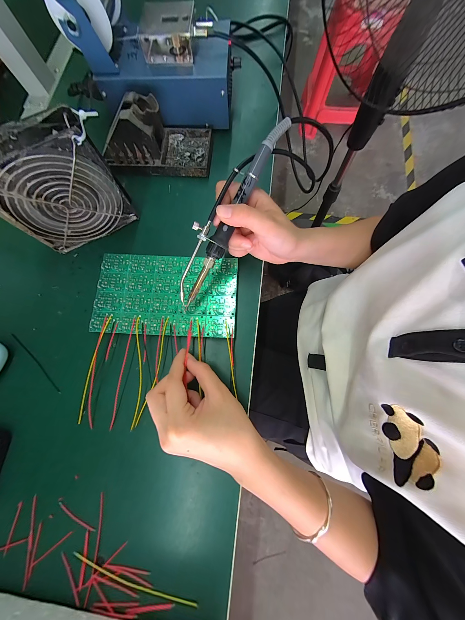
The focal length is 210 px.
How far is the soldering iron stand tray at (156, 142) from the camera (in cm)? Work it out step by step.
Opposite edges: (106, 139), (212, 139)
Real size across the line of sight ~ 14.9 cm
Apparent size = 212 - 106 = 106 px
Depth = focal length * real size / apparent size = 210 * 14.9 / 106 = 29.5 cm
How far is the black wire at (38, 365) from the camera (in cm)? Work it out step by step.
Opposite edges: (13, 333), (60, 391)
Real size across the line of sight ~ 9.2 cm
Apparent size = sqrt((60 - 13)**2 + (391 - 333)**2) = 75 px
Depth = focal length * real size / apparent size = 210 * 9.2 / 75 = 25.8 cm
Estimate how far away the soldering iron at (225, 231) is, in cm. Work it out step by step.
Opposite edges: (283, 119), (185, 310)
Real size across the line of sight ~ 21.8 cm
Apparent size = sqrt((283 - 185)**2 + (310 - 119)**2) = 215 px
Depth = focal length * real size / apparent size = 210 * 21.8 / 215 = 21.3 cm
